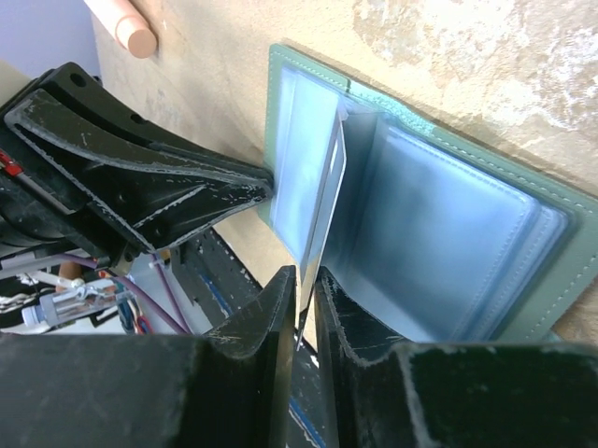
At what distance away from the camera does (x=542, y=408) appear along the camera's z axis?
0.030 m

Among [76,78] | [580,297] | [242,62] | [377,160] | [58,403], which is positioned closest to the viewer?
[58,403]

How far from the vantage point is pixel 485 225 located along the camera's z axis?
11.3cm

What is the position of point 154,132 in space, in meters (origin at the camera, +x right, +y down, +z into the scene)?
(-0.081, -0.052, 0.196)

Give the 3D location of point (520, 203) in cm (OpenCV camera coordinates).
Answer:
(6.1, -0.8, 10.3)

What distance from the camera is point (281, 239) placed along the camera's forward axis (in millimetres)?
214

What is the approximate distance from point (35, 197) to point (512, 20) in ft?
0.670

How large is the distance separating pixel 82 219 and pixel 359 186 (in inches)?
5.90

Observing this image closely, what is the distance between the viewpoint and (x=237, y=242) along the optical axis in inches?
11.15

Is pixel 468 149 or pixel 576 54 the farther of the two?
pixel 468 149

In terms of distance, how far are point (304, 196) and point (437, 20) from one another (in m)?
0.093

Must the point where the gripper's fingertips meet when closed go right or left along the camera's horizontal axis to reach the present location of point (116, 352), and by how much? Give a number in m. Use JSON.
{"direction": "left", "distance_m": 0.016}

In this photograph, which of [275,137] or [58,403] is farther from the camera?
[275,137]

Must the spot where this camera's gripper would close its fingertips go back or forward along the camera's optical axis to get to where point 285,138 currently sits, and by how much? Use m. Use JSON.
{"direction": "forward", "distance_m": 0.037}

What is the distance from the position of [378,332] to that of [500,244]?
0.056m

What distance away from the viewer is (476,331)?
0.409ft

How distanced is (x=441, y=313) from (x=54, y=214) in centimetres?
18.5

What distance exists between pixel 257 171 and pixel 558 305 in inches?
5.87

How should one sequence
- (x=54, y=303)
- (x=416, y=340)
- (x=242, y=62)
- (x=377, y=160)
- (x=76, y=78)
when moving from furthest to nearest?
(x=54, y=303), (x=242, y=62), (x=76, y=78), (x=377, y=160), (x=416, y=340)

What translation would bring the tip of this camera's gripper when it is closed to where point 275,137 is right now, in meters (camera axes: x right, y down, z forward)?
(-0.015, -0.067, 0.047)

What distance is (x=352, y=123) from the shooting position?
5.12 inches

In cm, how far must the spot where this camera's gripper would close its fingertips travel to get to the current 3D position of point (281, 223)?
6.4

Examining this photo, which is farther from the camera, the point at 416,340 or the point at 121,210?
the point at 121,210

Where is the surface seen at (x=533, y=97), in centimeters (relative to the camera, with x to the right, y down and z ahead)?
(6.1, -3.6, 9.8)

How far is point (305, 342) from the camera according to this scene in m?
0.236

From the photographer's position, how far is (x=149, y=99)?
370mm

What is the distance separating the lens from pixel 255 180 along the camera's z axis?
19.9 centimetres
